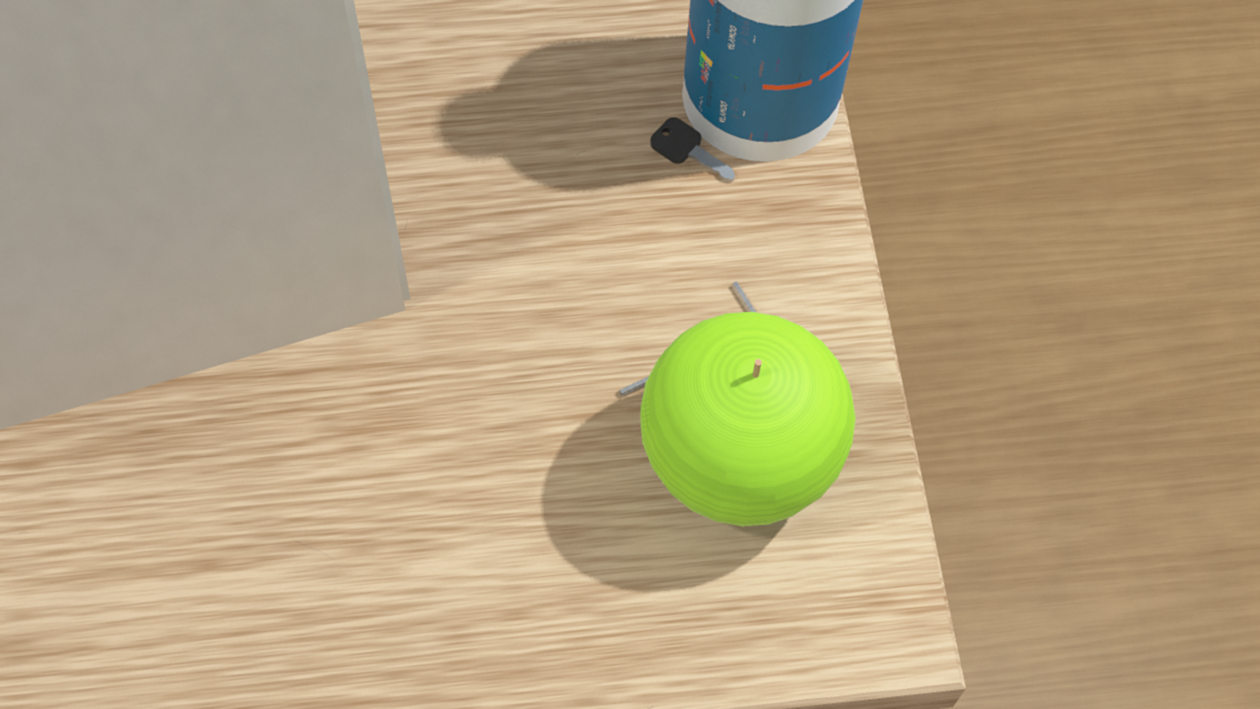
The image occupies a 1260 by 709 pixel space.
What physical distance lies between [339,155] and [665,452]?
0.158 m

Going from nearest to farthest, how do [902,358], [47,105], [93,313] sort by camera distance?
[47,105] → [93,313] → [902,358]

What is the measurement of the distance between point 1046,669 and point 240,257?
0.962 metres

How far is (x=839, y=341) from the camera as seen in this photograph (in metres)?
0.708

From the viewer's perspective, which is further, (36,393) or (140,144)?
(36,393)

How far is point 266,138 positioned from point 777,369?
196mm

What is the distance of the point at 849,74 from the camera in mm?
1676

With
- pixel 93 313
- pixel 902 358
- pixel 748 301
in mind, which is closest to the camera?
pixel 93 313

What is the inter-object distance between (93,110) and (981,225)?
3.865 ft

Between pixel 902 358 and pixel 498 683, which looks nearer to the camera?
pixel 498 683

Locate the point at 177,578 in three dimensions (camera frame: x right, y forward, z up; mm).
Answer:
(-173, 655, -86)

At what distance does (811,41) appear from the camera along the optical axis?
674 mm

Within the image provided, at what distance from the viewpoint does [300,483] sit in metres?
0.674

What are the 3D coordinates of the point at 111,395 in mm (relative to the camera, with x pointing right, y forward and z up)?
(-208, 688, -16)

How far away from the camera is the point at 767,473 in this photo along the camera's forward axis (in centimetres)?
61.4

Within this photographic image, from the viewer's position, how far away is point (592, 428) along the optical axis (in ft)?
2.254

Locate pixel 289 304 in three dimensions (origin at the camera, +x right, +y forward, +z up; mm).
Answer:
(-134, 674, 20)

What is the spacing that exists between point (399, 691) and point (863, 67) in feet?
3.817

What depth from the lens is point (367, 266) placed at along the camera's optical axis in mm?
669

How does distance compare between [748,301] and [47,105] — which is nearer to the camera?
[47,105]

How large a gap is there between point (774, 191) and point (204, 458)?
263 mm

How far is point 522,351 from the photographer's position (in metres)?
0.702

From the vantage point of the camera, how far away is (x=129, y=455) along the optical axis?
2.222 feet
